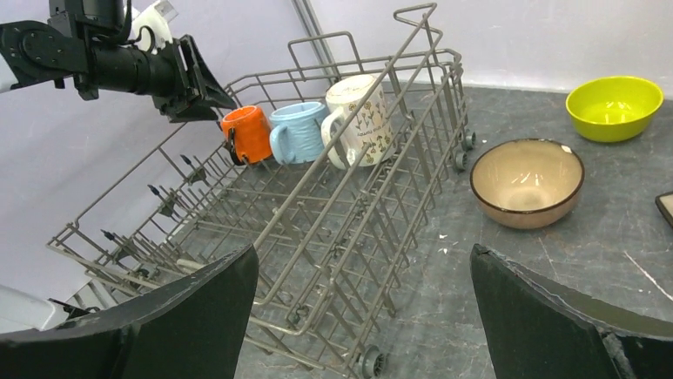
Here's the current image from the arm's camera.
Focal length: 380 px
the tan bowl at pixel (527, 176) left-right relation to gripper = right
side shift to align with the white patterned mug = right by 0.2 inches
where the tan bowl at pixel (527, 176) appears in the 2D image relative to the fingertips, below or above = above
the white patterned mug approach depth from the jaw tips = 14.5 inches
